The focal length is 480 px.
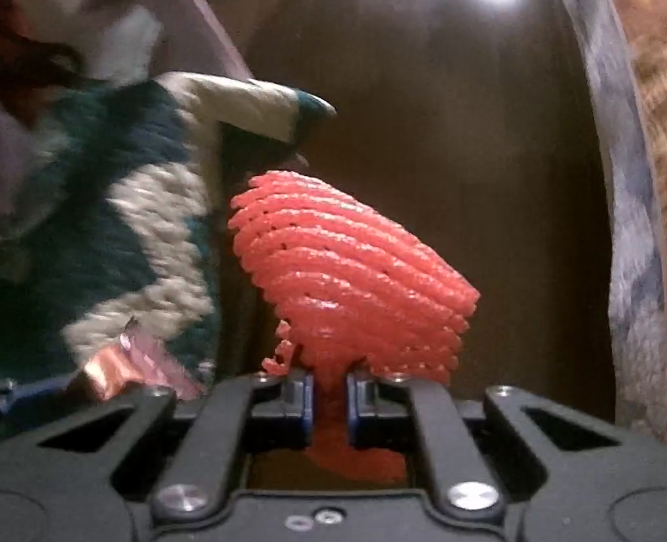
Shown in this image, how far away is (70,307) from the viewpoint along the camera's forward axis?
44.3cm

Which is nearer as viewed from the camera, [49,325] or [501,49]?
[49,325]

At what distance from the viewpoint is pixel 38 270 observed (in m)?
0.468

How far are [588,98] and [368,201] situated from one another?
0.443 meters

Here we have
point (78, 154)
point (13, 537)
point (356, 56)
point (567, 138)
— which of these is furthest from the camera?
point (356, 56)

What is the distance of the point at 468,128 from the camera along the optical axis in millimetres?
813

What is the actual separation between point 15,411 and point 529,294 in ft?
2.179

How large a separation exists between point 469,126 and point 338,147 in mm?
237

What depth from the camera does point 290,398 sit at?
0.100 m

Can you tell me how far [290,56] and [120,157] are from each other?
61.4 centimetres

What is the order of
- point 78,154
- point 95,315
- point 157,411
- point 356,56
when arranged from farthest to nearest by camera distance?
point 356,56, point 78,154, point 95,315, point 157,411

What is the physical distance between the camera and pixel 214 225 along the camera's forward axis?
0.560 m

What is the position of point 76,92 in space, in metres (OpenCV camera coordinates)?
(-0.342, -0.233, 0.564)

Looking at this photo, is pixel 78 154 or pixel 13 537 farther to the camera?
pixel 78 154

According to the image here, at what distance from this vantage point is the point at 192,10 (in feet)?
1.664

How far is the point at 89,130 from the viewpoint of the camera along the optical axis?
528mm

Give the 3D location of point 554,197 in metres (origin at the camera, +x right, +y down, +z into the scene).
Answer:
(0.351, -0.112, 0.726)

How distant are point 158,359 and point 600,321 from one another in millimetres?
631

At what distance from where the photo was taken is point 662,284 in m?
0.340

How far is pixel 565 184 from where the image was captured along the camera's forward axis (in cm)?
72.8

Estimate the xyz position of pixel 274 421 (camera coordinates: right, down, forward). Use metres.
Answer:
(-0.011, 0.030, 0.094)

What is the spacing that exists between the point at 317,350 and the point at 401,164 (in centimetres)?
74.1

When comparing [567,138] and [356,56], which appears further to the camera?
[356,56]
